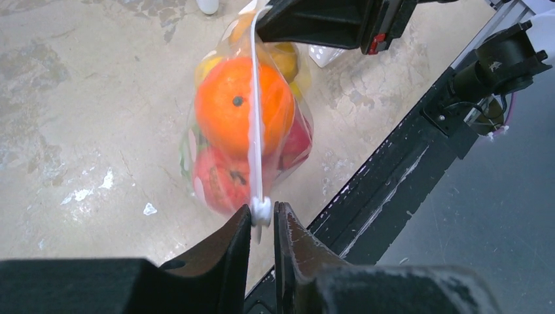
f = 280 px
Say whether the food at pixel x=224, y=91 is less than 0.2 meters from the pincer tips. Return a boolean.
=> True
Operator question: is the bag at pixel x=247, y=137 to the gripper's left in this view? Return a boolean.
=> True
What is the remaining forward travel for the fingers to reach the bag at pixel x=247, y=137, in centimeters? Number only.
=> 5.1
